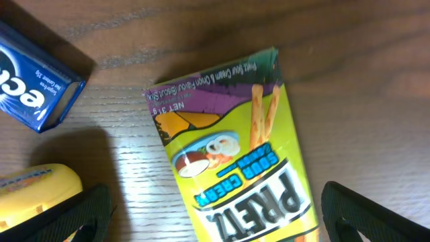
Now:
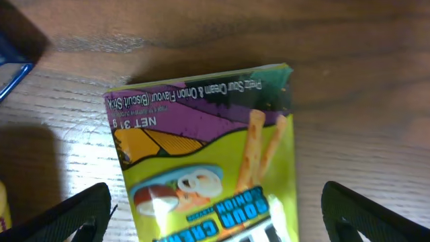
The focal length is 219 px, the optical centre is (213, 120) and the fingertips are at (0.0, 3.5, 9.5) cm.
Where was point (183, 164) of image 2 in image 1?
[208, 133]
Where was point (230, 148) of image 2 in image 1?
[240, 116]
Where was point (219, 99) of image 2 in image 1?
[227, 82]
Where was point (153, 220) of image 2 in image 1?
[192, 180]
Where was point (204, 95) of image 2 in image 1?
[215, 80]
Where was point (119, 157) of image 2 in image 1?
[160, 136]
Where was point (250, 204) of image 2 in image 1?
[263, 157]
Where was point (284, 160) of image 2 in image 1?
[284, 120]
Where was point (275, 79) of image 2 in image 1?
[266, 60]
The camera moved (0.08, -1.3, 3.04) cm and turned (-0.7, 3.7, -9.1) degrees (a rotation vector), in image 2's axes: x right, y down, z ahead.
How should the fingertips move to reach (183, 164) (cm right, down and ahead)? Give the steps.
Same point in image 1: (208, 133)
Lens distortion: small
Corrected for the turn = (208, 133) rotated by (0.7, -3.7, 9.1) degrees = (192, 128)
Disparity in y = 128 - 164 = -36 px
Pixels from centre = 128 - 120 = 8 px
Depth = (focal length * move down - pixels from centre * move ahead) / disparity = (219 * (-1.3) - 8 * 3.04) / (-36) = (-284.7 - 24.32) / (-36) = -309.02 / (-36) = 8.6 cm
Right of the camera = (x - centre x) * depth / focal length = (183 - 213) * 8.6 / 219 = -1.2 cm
Down from the camera = (y - centre y) * depth / focal length = (164 - 120) * 8.6 / 219 = 1.7 cm
From the fingertips = (right, down, depth) - fingertips = (-1.2, 1.7, 8.6) - (0.0, 3.5, 9.5) = (-1.2, -1.8, -0.9) cm
Would closing now pinch that exact spot? no
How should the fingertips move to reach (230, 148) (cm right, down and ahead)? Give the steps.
Same point in image 1: (240, 116)
Lens distortion: small
Corrected for the turn = (240, 116) rotated by (0.7, -3.7, 9.1) degrees = (226, 117)
Disparity in y = 117 - 148 = -31 px
Pixels from centre = 117 - 120 = -3 px
Depth = (focal length * move down - pixels from centre * move ahead) / disparity = (219 * (-1.3) - (-3) * 3.04) / (-31) = (-284.7 - (-9.12)) / (-31) = -275.58 / (-31) = 8.9 cm
Right of the camera = (x - centre x) * depth / focal length = (230 - 213) * 8.9 / 219 = 0.7 cm
Down from the camera = (y - centre y) * depth / focal length = (148 - 120) * 8.9 / 219 = 1.1 cm
From the fingertips = (right, down, depth) - fingertips = (0.7, 1.1, 8.9) - (0.0, 3.5, 9.5) = (0.7, -2.4, -0.6) cm
Would closing now pinch that exact spot? no
